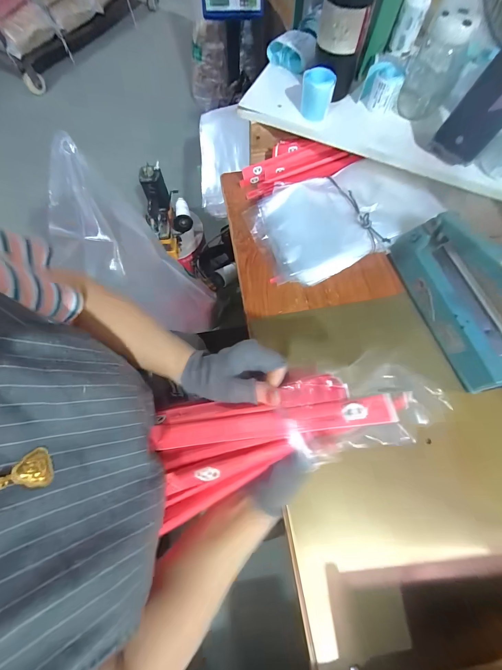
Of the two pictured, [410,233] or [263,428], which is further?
[410,233]

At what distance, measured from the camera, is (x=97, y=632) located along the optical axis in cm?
16.1

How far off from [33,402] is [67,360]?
0.126ft

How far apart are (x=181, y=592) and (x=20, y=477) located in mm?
200

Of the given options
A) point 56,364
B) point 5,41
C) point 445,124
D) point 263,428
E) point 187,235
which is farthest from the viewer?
point 5,41

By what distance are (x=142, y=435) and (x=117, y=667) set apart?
0.194 m

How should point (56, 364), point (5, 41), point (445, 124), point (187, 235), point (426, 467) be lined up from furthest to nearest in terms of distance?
point (5, 41) → point (187, 235) → point (426, 467) → point (445, 124) → point (56, 364)

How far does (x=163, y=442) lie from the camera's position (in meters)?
0.272

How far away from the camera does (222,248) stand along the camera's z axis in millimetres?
976

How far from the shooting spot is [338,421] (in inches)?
9.56

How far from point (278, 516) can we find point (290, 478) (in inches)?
1.65

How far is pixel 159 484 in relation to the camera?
238 mm

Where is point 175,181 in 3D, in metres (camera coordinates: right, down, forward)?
(-0.432, -0.885, 1.520)

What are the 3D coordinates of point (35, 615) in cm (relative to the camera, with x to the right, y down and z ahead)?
(-11.4, 14.8, 14.0)

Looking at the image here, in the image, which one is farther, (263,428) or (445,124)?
(445,124)

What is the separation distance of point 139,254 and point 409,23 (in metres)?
0.742

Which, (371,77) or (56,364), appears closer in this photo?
(56,364)

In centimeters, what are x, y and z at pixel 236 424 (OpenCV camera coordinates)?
(-1.5, 8.9, 26.3)

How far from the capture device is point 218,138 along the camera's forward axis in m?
0.937

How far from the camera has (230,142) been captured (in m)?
0.924

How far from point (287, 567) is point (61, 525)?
840 mm

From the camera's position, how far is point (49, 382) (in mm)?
180

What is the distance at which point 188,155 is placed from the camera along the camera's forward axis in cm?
161.4
